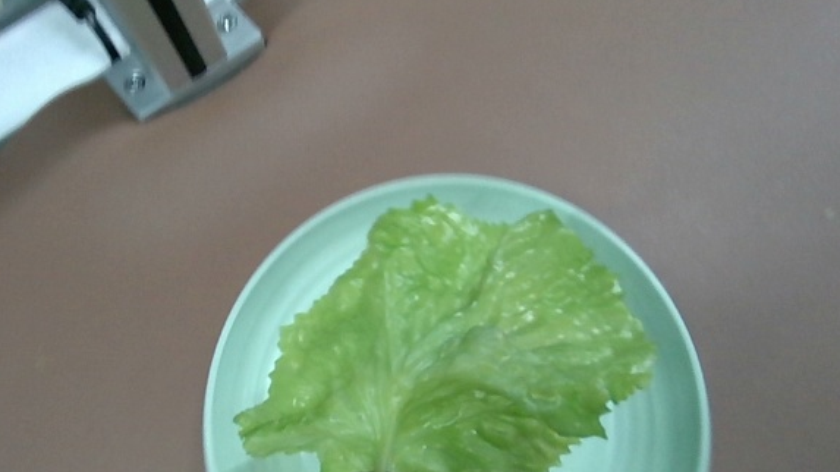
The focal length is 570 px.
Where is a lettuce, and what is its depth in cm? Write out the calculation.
Location: (472, 348)
Edges: (339, 279), (552, 465)
Size in the image = √((552 - 339)² + (465 - 279)²) = 283 px
True size ≈ 8.8 cm
Distance = focal length · true size / size in the image = 570 · 8.8 / 283 = 17.7 cm
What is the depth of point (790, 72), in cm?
29.1
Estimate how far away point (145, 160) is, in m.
0.287
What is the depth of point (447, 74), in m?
0.297
